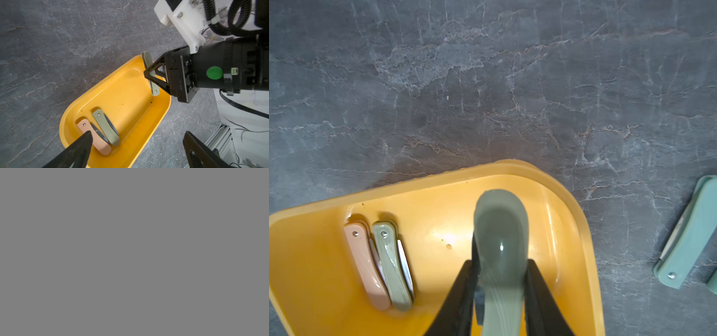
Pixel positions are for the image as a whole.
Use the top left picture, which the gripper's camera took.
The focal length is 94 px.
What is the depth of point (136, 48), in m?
0.313
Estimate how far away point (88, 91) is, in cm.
16.9
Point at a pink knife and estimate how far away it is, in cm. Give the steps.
Position in the image: (96, 140)
Edges: (80, 121), (108, 154)
Size in the image = √((108 - 80)² + (154 - 121)²) = 43 px
Physical size ≈ 9.9 cm
Distance = focal length × physical size / size in the image = 94 × 9.9 / 43 = 21.6 cm
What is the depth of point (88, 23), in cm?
24.6
